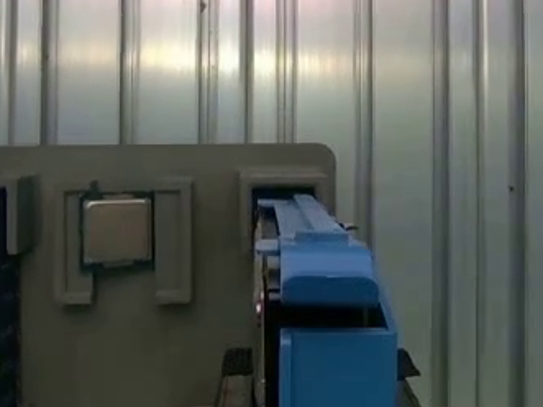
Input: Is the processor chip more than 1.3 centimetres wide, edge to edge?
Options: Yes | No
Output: Yes
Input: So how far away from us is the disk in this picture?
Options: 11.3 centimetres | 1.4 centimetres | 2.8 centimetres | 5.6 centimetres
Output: 11.3 centimetres
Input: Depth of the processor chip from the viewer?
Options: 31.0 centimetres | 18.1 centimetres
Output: 31.0 centimetres
